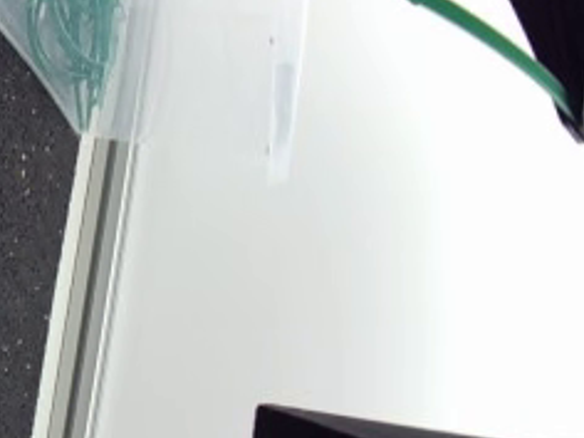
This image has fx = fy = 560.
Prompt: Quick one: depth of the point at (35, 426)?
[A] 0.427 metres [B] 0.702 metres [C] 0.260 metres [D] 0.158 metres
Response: A

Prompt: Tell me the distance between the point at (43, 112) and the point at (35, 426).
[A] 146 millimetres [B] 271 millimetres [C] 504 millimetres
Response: B

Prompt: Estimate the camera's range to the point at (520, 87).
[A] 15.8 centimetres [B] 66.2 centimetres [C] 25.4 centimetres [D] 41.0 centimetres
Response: B

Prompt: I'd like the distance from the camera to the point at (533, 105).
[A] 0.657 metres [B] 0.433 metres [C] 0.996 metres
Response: A

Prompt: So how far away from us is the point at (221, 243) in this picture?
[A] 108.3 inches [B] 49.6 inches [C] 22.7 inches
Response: C

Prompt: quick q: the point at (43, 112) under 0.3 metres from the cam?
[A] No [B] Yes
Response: A

